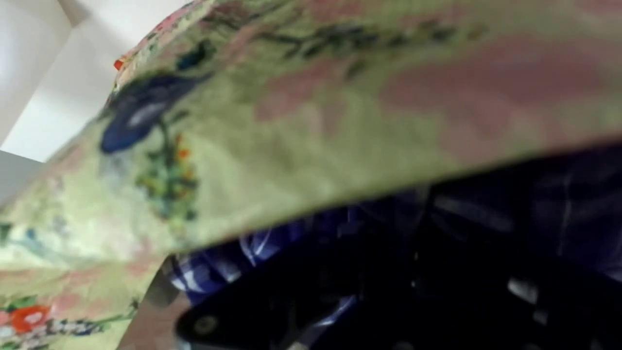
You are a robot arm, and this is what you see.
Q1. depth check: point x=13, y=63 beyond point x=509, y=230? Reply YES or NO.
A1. YES

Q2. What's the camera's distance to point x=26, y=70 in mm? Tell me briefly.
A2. That's 286 millimetres.

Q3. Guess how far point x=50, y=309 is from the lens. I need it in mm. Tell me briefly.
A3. Looks like 152 millimetres.

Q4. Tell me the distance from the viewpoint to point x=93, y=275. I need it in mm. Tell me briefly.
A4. Around 154 millimetres.

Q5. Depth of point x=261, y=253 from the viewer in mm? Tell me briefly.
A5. I'd estimate 169 millimetres.

